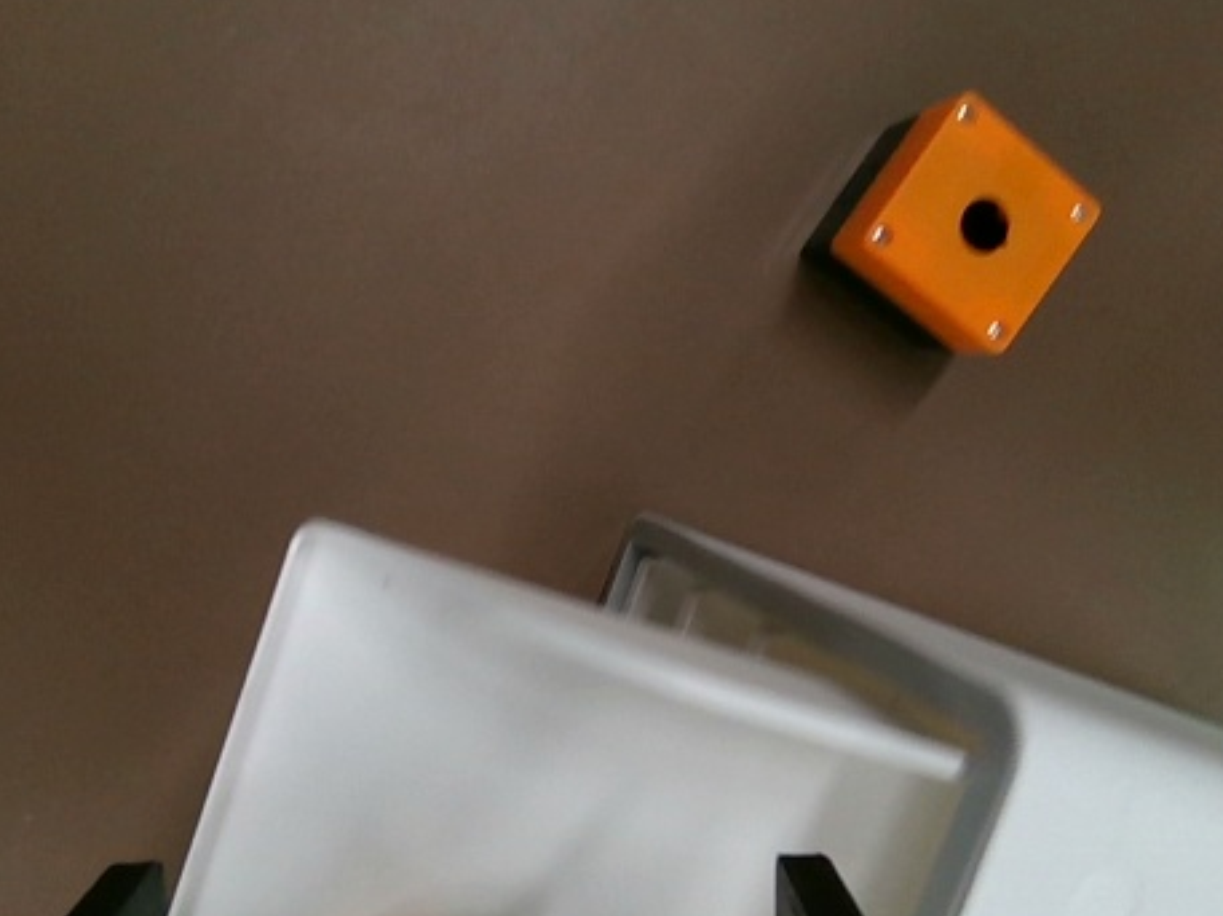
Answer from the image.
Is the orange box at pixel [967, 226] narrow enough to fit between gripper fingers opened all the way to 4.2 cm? no
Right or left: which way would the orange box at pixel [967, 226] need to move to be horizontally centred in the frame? left
